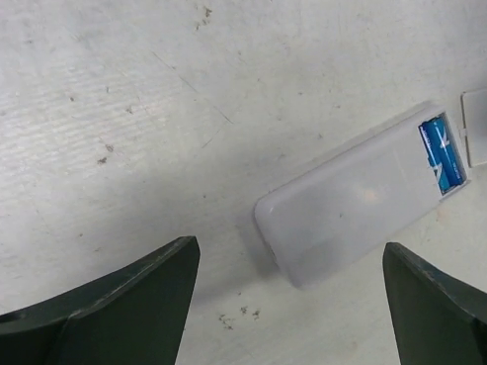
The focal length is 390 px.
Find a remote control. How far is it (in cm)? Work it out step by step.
Pixel: (354, 205)
Edges: (339, 152), (390, 235)
Span in pixels = sqrt((390 - 339)**2 + (235 - 152)**2) = 97 px
Physical span ~ 5.4 cm
Depth = focal length * physical span / span in pixels = 390 * 5.4 / 97 = 21.7 cm
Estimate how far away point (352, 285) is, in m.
0.230
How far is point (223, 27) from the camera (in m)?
0.188
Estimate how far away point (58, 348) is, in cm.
6.7
